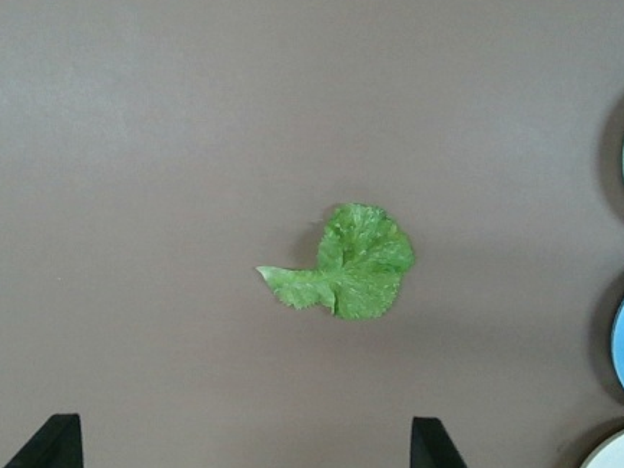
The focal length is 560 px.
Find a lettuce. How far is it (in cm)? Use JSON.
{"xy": [365, 252], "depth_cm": 62.0}
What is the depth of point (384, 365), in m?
0.646
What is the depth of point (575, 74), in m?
0.611
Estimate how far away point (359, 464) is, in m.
0.661
